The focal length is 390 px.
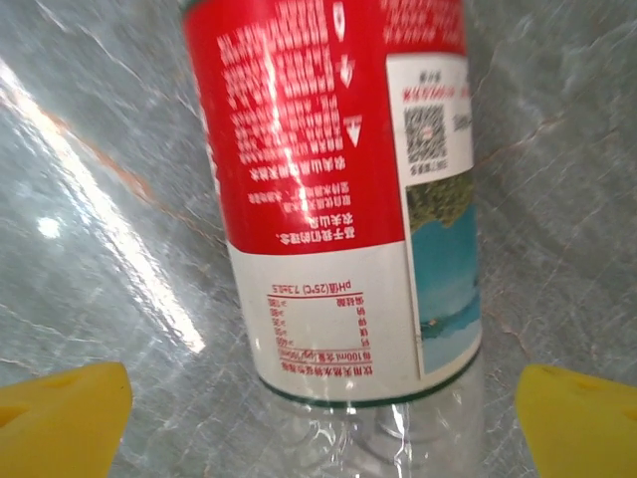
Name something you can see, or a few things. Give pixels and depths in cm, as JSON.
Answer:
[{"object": "bottle", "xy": [328, 199], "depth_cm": 7.6}]

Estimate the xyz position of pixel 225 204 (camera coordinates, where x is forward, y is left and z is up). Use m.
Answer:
(0.090, 0.023, 0.007)

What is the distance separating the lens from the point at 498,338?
15.2cm

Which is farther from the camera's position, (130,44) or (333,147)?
(130,44)

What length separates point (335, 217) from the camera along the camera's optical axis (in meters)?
0.08

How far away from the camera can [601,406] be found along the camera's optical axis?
0.07m

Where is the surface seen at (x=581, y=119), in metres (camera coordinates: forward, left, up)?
(0.135, -0.091, 0.041)

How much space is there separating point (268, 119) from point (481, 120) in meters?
0.09

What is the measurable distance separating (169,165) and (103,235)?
34mm

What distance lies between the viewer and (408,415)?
0.09 m

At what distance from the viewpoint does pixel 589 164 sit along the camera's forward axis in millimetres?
138

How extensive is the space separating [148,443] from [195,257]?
8.0 centimetres

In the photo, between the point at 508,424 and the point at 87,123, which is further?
the point at 508,424

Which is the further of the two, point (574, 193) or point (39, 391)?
point (574, 193)

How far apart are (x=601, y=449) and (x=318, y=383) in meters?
0.05

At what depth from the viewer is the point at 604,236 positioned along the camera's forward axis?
5.69 inches

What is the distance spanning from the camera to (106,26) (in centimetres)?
12.0

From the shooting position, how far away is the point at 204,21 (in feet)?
0.24
